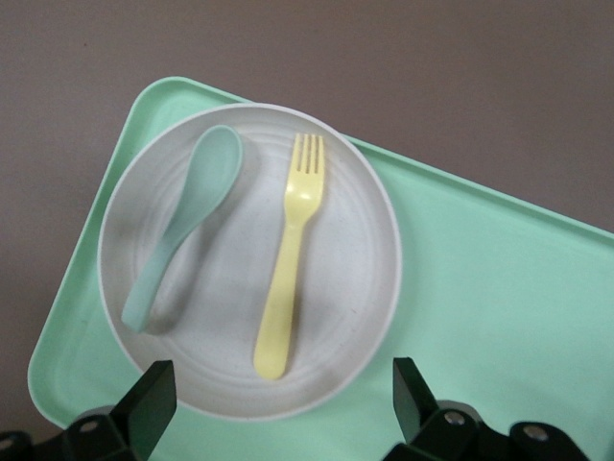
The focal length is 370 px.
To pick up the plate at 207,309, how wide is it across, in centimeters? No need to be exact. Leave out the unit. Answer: 19
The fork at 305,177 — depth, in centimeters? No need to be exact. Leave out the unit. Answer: 24
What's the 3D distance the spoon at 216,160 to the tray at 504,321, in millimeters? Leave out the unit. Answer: 207
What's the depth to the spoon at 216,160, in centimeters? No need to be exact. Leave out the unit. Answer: 24
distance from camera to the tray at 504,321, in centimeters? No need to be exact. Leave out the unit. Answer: 23
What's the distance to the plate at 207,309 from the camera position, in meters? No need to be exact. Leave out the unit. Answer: 0.25
